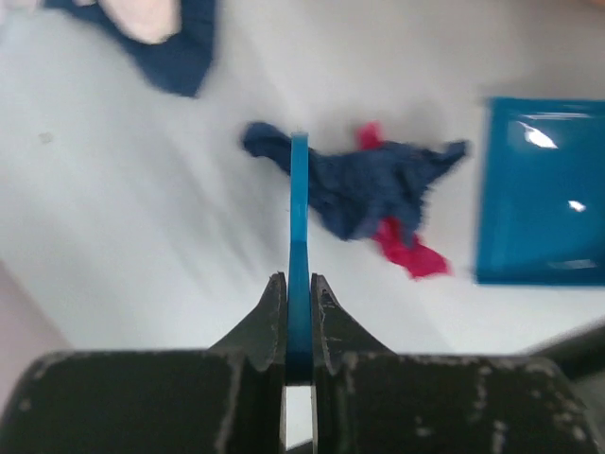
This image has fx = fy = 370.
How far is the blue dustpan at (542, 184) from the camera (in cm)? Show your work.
Real span ~ 12.9 cm
Opposite edges: (540, 284), (544, 100)
Span in pixels = sqrt((544 - 540)**2 + (284 - 100)**2) = 184 px
Depth = focal length * real span / span in pixels = 370 * 12.9 / 184 = 25.9 cm
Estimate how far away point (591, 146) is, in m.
0.239
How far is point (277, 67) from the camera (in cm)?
24.1
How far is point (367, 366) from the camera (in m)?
0.039
